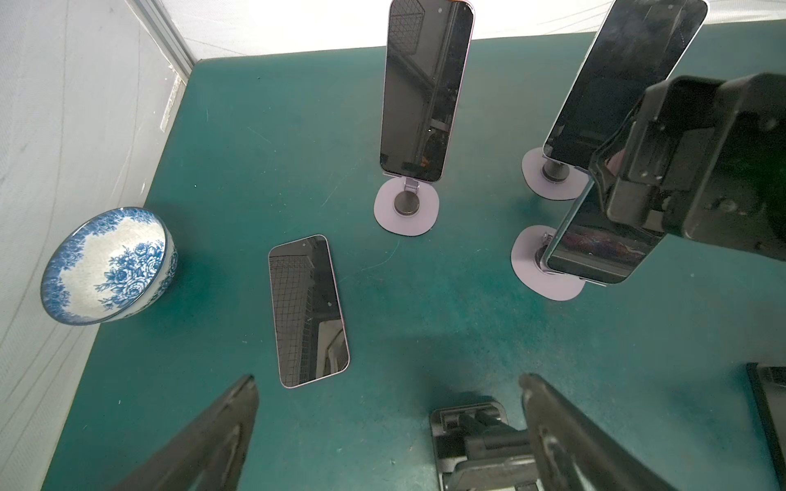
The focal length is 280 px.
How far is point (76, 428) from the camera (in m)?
0.263
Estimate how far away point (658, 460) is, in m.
0.237
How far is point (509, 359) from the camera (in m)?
0.275
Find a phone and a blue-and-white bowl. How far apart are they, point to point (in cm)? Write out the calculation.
Phone: at (308, 310), depth ≈ 29.7 cm
Blue-and-white bowl: at (107, 265), depth ≈ 31.4 cm
Offset in the image plane ≈ 24.0 cm
Depth offset = 31.4 - 29.7 = 1.7 cm
Straight-line distance = √(offset in the image plane² + depth offset²) = √(24.0² + 1.7²) = 24.1 cm
